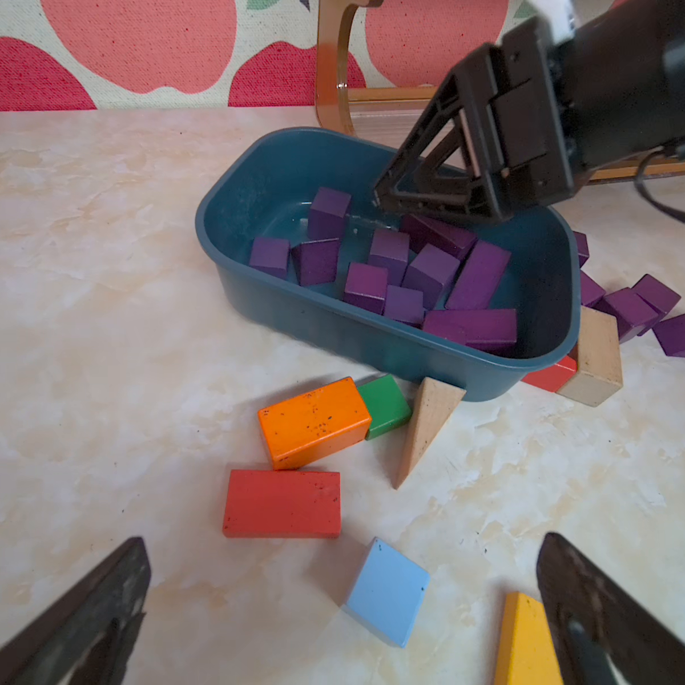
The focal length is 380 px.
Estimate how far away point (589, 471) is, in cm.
24.3
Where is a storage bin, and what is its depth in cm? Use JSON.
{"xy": [390, 350], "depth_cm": 23.4}
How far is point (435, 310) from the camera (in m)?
0.275
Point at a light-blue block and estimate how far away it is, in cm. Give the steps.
Position in the image: (387, 593)
Edges: (356, 578), (419, 608)
Size in the image = √((419 - 356)² + (608 - 578)²) = 70 px
Physical size ≈ 3.0 cm
Depth = focal length × physical size / size in the image = 380 × 3.0 / 70 = 16.3 cm
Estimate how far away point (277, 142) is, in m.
0.299
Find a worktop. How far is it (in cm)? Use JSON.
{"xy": [33, 295], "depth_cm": 27.5}
